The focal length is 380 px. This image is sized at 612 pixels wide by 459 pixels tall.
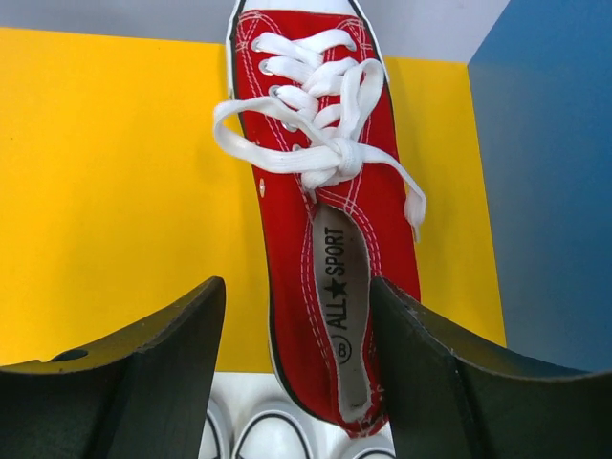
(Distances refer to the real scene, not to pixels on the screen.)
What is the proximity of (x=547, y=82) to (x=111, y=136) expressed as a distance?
229 mm

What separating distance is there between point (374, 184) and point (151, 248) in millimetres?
120

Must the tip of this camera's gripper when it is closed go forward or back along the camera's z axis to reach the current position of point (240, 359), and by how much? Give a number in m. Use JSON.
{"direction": "forward", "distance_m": 0.033}

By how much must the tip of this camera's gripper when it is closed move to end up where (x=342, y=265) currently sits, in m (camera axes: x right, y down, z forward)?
(0.019, -0.006, 0.009)

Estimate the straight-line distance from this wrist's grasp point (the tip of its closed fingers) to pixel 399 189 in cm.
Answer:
5.7

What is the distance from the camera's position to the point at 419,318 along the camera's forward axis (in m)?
0.098

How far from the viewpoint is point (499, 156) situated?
0.209 metres

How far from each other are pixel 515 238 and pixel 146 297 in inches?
7.52

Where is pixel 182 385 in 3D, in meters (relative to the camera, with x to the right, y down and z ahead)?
(-0.031, 0.039, 0.095)

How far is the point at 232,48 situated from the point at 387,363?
16.9cm

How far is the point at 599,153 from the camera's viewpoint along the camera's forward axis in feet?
0.475

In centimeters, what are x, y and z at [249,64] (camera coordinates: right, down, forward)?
(-2.8, -8.4, 18.6)

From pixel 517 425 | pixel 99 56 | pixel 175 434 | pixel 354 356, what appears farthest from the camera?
pixel 99 56

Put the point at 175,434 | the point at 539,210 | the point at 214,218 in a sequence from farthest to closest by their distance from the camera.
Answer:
the point at 214,218 > the point at 539,210 > the point at 175,434

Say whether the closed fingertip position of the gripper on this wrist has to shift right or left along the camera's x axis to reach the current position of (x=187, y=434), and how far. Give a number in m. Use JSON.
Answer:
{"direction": "left", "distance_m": 0.028}

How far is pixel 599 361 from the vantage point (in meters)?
0.141

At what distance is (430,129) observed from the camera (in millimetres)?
231

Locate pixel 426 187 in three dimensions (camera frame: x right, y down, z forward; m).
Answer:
(0.070, -0.026, 0.218)

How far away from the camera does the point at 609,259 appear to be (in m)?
0.139

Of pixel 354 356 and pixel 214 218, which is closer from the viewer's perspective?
pixel 354 356

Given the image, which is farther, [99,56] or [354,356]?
[99,56]

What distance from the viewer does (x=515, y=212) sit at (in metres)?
0.193

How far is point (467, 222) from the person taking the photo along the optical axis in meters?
0.214

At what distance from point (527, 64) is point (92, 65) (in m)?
0.248

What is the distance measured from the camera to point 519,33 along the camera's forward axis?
0.645ft

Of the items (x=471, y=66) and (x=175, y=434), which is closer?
(x=175, y=434)

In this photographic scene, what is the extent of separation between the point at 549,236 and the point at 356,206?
0.094 metres
